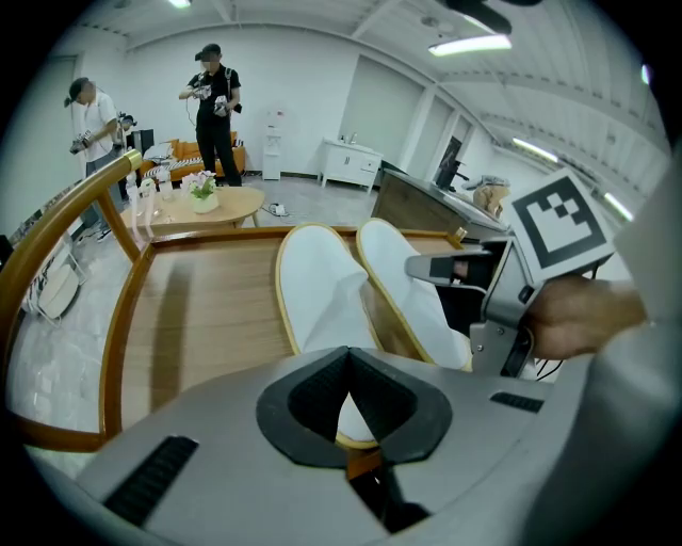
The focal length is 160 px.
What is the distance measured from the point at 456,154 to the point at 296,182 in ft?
13.669

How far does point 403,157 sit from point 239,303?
3.977m

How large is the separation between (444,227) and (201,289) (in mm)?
577

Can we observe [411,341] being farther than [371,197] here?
No

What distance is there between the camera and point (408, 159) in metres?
2.984

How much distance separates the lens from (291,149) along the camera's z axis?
7.591 ft

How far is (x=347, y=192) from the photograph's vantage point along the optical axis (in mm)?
2655

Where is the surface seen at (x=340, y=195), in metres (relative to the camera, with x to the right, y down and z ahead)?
(-0.073, -1.196, 2.431)

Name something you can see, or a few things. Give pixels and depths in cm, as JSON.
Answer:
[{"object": "white cabinet", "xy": [353, 164], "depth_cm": 246.1}, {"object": "round low table", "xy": [241, 203], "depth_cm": 72.4}]

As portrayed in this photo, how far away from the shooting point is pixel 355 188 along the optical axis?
2949mm

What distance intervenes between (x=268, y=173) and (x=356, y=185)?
5.562 ft

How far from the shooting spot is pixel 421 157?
3126mm

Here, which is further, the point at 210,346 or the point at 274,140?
the point at 274,140

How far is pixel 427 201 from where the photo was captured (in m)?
0.485

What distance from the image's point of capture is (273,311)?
164mm

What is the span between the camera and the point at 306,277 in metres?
0.184

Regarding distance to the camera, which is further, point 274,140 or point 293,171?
point 293,171

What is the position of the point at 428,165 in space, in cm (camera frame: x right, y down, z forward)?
(208.5, -261.2, 333.3)
